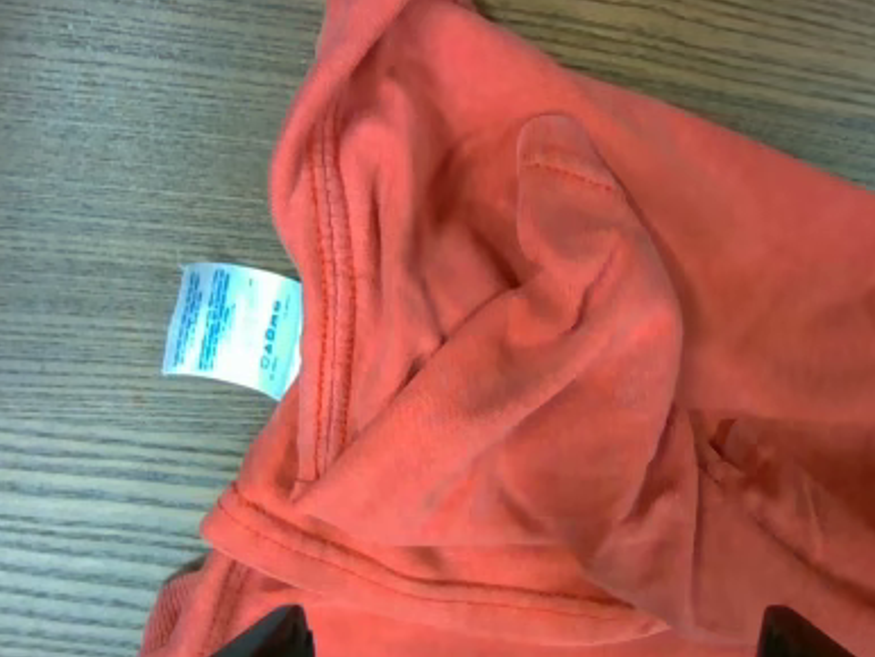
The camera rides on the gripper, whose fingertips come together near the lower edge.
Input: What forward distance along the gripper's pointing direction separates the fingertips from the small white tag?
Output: approx. 11.4 centimeters
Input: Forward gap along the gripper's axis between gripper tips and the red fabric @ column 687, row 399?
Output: approx. 12.3 centimeters
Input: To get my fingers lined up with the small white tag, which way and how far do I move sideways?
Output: left 8.2 centimeters
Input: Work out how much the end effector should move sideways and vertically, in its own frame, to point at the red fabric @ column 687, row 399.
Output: right 4.4 centimeters, down 2.8 centimeters
